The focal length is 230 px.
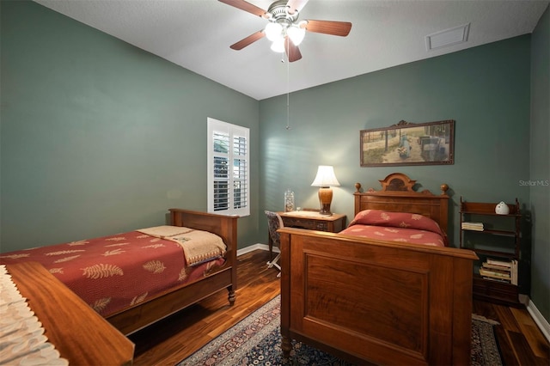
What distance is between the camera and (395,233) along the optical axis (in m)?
2.48

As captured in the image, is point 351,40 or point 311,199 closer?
point 351,40

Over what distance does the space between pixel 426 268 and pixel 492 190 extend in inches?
89.0

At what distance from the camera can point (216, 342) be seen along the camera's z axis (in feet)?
6.00

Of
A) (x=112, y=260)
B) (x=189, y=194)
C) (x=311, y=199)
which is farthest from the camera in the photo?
(x=311, y=199)

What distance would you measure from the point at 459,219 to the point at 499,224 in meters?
0.35

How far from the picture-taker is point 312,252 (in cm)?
154

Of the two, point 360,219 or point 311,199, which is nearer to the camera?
point 360,219

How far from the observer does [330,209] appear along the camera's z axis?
12.1 feet

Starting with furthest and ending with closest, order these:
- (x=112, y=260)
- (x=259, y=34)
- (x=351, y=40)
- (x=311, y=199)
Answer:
(x=311, y=199), (x=351, y=40), (x=259, y=34), (x=112, y=260)

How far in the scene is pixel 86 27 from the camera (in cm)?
233

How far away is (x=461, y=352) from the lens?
1.11 m

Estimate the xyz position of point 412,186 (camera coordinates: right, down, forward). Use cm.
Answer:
(180, 4, 305)

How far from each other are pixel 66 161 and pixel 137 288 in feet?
4.86

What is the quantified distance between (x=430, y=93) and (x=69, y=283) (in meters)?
3.99

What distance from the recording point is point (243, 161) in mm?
4207

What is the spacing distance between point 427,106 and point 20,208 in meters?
4.42

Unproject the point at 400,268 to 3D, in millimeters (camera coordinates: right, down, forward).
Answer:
(685, 465, 1272)

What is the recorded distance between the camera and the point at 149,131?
2.86 m

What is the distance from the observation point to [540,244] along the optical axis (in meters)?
2.16

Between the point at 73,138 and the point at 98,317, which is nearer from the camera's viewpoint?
the point at 98,317

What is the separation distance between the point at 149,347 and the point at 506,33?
4472mm

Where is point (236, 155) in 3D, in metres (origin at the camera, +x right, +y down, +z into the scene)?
(-0.66, -0.47, 4.06)
